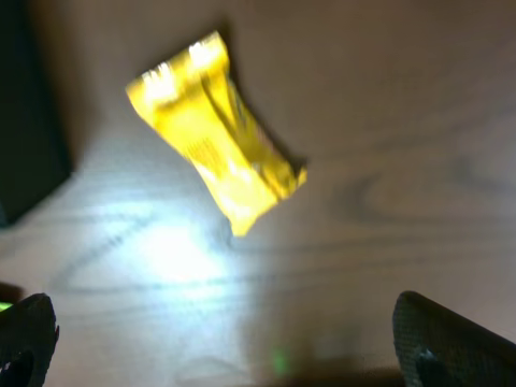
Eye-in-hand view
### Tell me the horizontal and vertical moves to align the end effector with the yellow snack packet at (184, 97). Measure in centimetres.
left 2.1, up 3.7

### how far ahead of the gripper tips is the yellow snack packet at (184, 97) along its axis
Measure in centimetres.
13.5

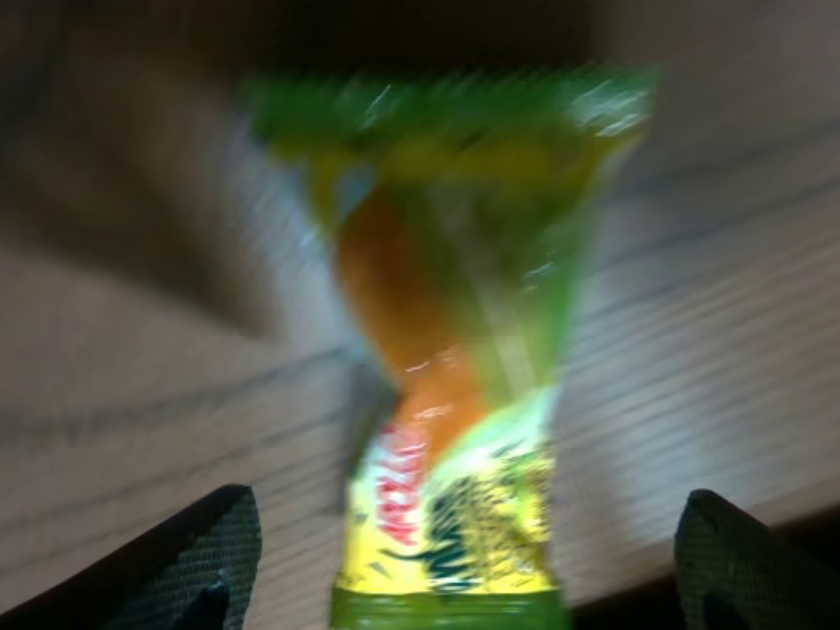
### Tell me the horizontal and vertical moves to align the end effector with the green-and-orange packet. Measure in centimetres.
left 0.1, up 5.6

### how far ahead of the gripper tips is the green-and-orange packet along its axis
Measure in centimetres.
0.9

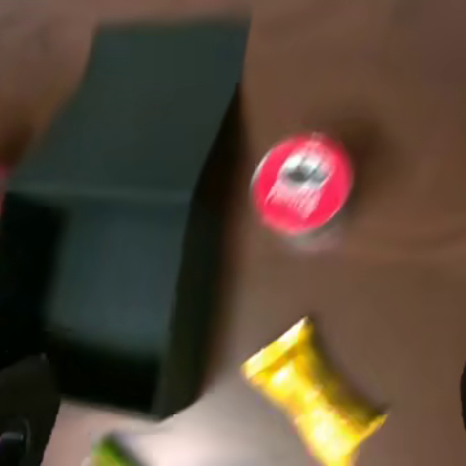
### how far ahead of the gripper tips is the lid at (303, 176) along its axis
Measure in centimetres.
23.1

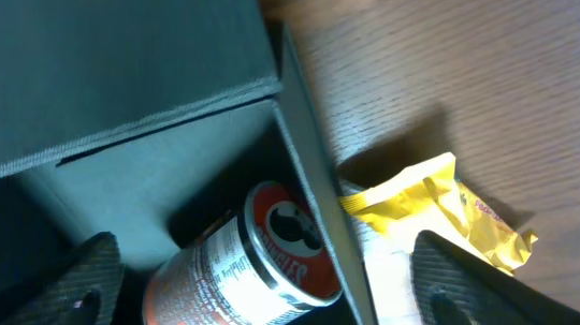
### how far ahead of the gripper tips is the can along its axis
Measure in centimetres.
4.6

